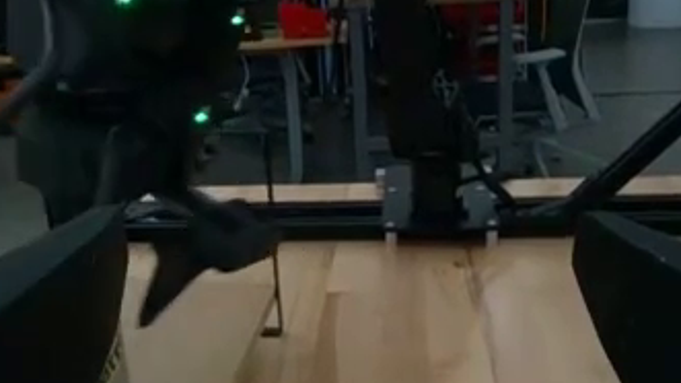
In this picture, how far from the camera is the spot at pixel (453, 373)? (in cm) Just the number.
52.6

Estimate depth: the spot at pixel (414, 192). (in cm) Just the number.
76.3

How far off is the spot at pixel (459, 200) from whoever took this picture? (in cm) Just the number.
75.5

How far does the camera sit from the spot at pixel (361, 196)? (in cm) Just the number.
86.8

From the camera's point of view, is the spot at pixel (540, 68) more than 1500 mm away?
yep

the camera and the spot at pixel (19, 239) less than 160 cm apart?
nope

